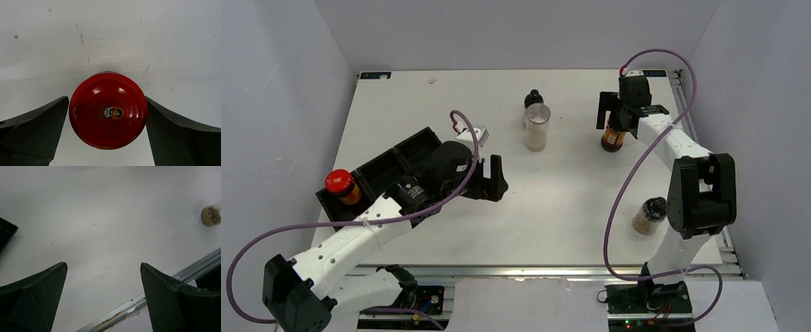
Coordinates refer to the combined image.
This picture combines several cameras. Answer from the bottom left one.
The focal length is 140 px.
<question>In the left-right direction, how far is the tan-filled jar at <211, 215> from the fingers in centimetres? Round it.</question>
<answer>31 centimetres to the right</answer>
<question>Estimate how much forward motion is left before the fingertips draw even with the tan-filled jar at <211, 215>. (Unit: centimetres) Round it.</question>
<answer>25 centimetres</answer>
